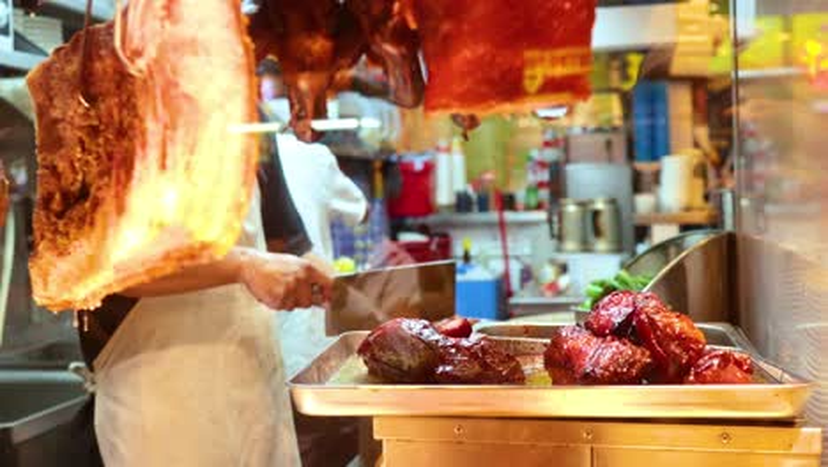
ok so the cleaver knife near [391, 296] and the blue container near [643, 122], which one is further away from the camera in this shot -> the blue container
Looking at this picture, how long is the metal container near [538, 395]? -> 1.8ft
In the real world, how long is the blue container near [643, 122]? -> 0.8ft
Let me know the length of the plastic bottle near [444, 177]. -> 0.8ft
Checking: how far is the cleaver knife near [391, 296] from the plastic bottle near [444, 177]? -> 8.5ft
